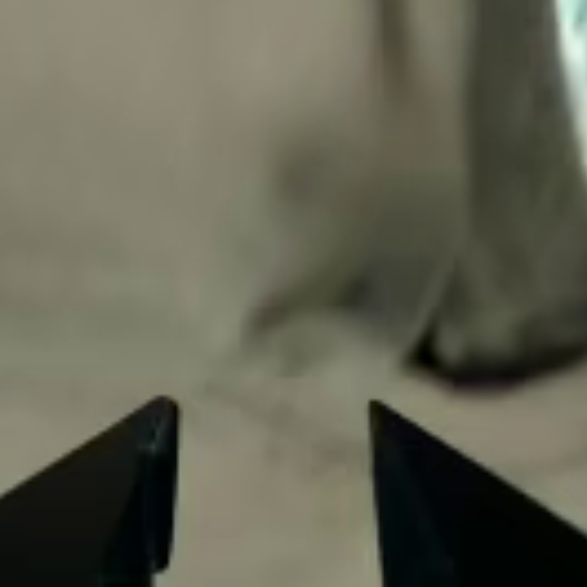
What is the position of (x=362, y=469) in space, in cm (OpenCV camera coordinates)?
(1.7, 4.4, 25.5)

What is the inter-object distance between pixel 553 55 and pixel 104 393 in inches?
5.34

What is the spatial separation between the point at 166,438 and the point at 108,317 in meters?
0.102

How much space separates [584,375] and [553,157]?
0.051 m

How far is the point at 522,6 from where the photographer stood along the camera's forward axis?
19.7 centimetres

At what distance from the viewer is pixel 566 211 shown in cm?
21.2

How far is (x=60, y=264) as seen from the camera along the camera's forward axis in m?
0.244

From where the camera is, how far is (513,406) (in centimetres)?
23.5

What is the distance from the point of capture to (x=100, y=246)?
0.786 feet

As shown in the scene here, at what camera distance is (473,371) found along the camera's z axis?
23.4cm

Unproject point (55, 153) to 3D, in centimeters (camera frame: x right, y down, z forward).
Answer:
(-5.4, -3.2, 23.1)

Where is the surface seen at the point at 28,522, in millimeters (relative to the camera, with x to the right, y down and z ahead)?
(-30, 26, 115)

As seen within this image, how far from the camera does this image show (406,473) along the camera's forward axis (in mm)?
135

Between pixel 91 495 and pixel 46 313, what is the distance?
0.134 metres

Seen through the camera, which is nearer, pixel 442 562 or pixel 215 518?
pixel 442 562

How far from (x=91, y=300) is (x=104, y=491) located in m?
0.127

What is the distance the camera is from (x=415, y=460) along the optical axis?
5.45 inches

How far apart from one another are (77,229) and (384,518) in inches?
4.68

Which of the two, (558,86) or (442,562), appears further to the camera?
(558,86)

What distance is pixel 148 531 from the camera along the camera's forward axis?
0.144m
